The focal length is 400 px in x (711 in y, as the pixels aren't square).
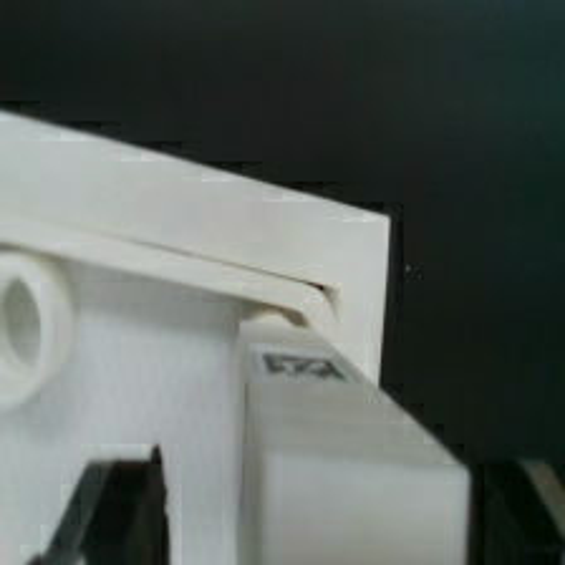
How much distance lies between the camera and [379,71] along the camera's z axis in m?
0.197

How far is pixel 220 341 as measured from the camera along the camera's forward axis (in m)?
0.185

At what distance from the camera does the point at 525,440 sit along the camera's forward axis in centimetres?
21.5

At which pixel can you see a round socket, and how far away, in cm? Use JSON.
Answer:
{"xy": [26, 329], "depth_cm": 17.1}

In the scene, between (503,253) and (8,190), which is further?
(503,253)

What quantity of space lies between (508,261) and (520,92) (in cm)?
5.0

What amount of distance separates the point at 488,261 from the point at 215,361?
143mm

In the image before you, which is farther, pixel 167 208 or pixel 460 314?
pixel 460 314

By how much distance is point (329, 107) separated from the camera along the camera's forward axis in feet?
0.635

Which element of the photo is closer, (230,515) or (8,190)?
(8,190)

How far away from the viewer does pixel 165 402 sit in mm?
182

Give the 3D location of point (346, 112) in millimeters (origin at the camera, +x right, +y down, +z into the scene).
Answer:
(29, -46, 195)

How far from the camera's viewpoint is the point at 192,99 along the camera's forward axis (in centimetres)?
18.3

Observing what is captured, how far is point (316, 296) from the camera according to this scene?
165mm

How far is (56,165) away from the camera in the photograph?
0.149 meters

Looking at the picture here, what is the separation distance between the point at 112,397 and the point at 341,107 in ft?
0.429

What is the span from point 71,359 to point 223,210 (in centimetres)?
7.8

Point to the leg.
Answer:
[329, 430]

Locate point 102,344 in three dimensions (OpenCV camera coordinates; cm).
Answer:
(-8.1, 1.6, 17.7)
